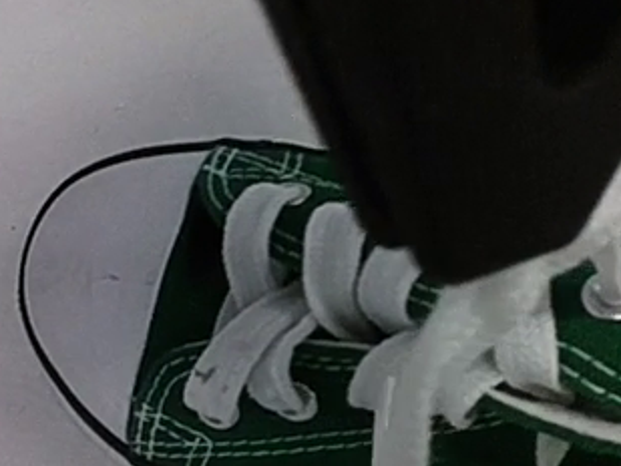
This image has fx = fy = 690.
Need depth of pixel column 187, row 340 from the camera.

13.8 cm

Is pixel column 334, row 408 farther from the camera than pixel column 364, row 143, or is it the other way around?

pixel column 334, row 408

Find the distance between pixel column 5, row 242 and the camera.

22.2 cm

